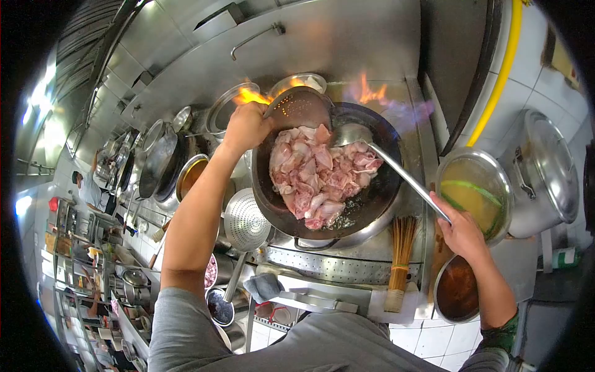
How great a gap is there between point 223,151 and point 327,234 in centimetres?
33.5

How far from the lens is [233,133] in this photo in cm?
29.0

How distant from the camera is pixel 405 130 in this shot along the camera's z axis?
2.246ft

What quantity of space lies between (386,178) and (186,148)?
104.9 centimetres

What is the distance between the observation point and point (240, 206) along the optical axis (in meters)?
0.743

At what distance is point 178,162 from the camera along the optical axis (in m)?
0.905

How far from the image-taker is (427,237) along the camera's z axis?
0.513 m

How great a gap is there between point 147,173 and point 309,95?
4.088 feet

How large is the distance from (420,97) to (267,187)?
0.791 m

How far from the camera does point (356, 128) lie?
19.34 inches

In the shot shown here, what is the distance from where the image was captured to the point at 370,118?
590 millimetres

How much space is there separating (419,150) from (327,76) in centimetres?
62.9

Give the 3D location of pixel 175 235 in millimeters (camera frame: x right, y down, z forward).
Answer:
(-210, 74, 239)

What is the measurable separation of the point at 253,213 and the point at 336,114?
498mm

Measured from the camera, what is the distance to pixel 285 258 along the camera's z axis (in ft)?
2.206

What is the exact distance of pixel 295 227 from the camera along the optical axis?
0.506 metres

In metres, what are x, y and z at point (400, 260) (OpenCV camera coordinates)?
(0.263, 0.209, 0.481)

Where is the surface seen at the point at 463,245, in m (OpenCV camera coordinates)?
(0.286, 0.108, 0.257)
